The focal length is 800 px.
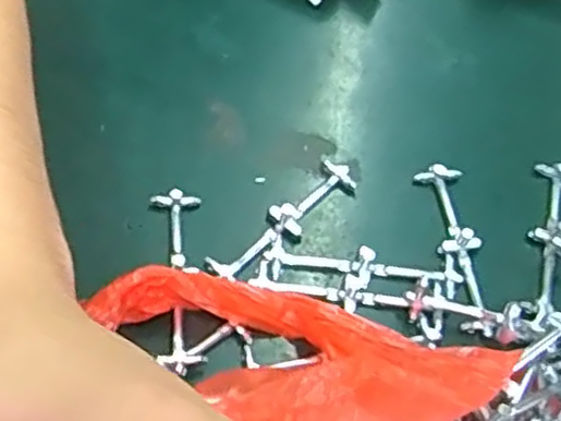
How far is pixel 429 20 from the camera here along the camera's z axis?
0.37 m

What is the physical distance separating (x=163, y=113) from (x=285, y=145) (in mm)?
52

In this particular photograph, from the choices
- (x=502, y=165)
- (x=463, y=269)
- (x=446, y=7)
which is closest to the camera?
(x=463, y=269)

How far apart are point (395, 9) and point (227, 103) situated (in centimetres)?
10.3

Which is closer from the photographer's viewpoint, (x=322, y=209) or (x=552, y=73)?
(x=322, y=209)

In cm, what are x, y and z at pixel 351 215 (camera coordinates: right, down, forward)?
(2.7, 0.2, 31.1)

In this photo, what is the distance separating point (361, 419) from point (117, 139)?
15.7 centimetres

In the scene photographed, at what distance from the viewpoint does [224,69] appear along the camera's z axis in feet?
1.13

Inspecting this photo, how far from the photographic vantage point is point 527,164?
1.094 feet

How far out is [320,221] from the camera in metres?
0.31

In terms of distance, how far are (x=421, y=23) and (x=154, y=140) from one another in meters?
0.14

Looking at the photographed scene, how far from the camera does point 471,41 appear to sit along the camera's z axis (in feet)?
1.19

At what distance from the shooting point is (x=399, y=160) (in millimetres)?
325

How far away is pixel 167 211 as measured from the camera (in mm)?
299

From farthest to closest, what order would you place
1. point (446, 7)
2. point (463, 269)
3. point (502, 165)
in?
point (446, 7) > point (502, 165) > point (463, 269)

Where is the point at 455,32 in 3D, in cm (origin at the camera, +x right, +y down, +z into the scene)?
(8.0, -8.1, 36.6)

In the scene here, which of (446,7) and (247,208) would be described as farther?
(446,7)

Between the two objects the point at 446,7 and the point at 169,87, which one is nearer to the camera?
the point at 169,87

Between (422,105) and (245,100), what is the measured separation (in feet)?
0.24

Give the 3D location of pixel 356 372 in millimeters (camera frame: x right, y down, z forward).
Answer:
(21, 44, 220)

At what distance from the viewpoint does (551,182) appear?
33.1 centimetres

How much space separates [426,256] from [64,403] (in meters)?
0.19

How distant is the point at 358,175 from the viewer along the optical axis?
32.0cm
